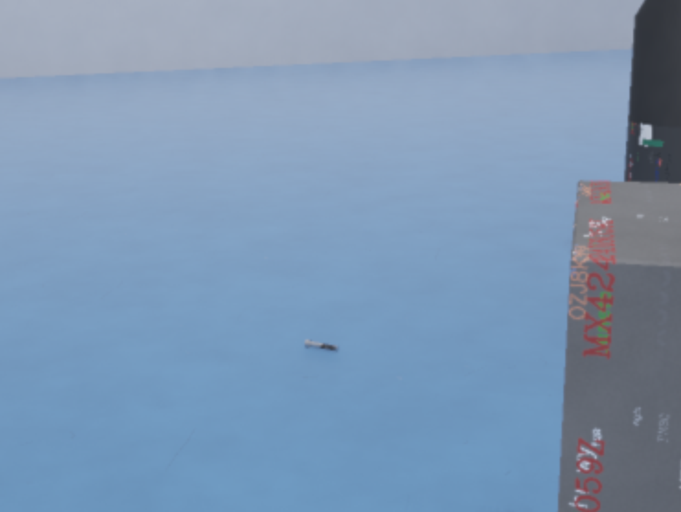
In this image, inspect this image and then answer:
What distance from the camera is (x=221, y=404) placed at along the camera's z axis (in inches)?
23.35

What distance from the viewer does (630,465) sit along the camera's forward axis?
0.744 ft

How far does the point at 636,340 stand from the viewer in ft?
0.716

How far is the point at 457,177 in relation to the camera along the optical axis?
1334 mm

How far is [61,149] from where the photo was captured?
1646 millimetres

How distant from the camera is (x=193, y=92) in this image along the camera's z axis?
2.654 metres

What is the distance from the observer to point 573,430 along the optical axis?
0.228 metres

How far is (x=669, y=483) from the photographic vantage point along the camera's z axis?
0.225 metres

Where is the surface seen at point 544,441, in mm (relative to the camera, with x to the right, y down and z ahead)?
(117, 107, 544)

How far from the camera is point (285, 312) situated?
766 millimetres
